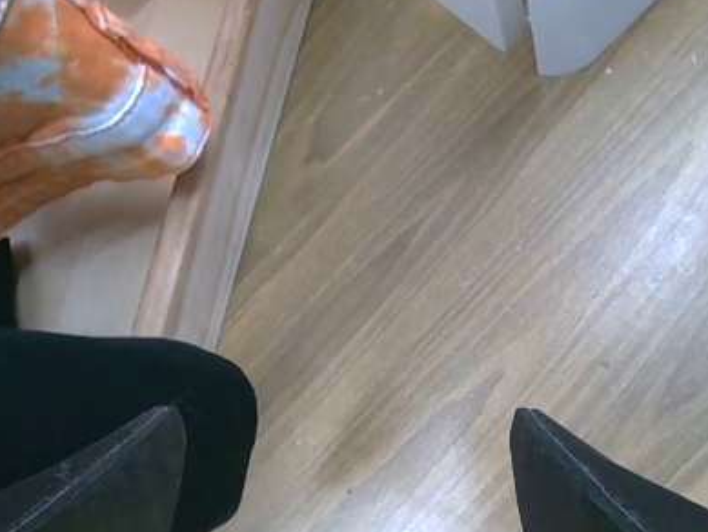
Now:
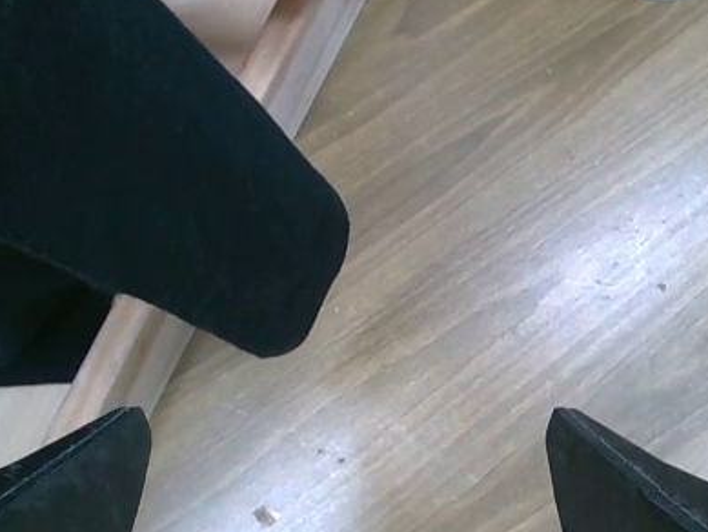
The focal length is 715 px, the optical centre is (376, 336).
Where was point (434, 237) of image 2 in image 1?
[375, 355]
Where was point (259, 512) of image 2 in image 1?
out of view
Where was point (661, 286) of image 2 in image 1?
[604, 364]
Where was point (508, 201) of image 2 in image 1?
[439, 305]
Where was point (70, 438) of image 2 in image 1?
on the gripper
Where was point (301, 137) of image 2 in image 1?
[238, 284]
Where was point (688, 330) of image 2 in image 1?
[639, 405]
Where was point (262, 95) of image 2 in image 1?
[178, 268]
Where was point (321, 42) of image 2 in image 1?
[233, 195]
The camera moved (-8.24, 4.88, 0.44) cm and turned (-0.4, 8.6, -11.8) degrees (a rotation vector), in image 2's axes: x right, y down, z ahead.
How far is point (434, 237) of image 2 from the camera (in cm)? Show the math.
In image 1: (375, 355)
Lens distortion: small
Without the rotation = (375, 355) rotated by (0.4, -8.6, 11.8) degrees = (264, 338)
Parallax in x = 264 - 434 = -170 px
Pixels from centre = 264 - 376 = -112 px
Depth = (focal length × move right - pixels from centre × move ahead) / parallax = (715 × (-8.24) - (-112) × 0.44) / (-170) = (-5891.6 - (-49.28)) / (-170) = -5842.32 / (-170) = 34.4 cm
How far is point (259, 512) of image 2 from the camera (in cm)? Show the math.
In image 1: out of view, so can't triangulate
Estimated depth ≈ 32.9 cm
